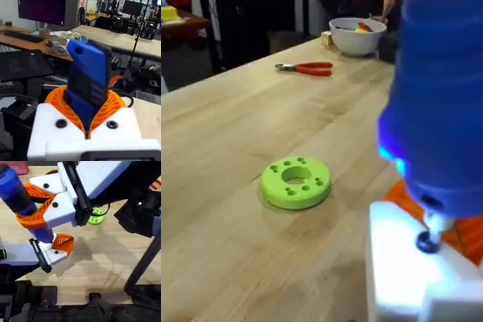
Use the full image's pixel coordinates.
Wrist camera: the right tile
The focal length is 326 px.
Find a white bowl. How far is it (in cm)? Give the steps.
Position in the image: (357, 36)
Endpoints: (332, 37), (381, 37)
Size in the image = 381 - 332 = 49 px
Real size ~ 12.7 cm
Depth = focal length * real size / size in the image = 326 * 12.7 / 49 = 84.5 cm
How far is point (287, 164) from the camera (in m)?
0.441
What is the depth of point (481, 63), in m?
0.085
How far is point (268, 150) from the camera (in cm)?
49.6
